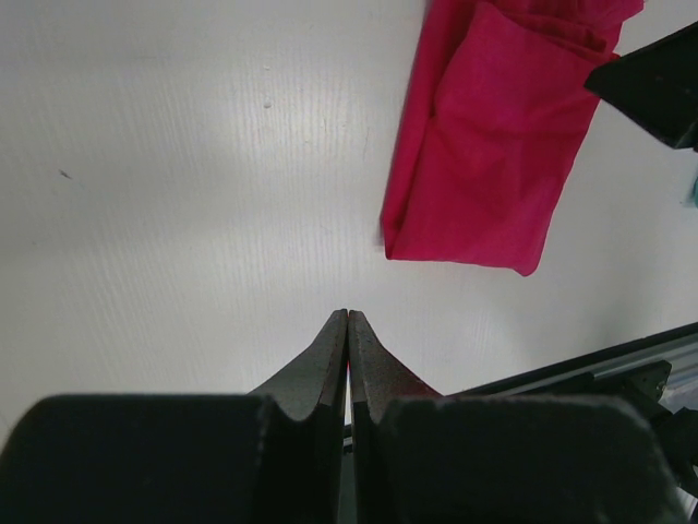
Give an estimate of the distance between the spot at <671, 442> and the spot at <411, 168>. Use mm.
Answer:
I'd say 421 mm.
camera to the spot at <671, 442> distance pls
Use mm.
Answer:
Around 460 mm.
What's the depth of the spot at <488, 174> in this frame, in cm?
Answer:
That's 33.5 cm.
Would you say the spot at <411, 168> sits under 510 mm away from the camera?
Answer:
Yep
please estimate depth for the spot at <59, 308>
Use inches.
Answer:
It's 11.5 in away.
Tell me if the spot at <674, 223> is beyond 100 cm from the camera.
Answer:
Nope
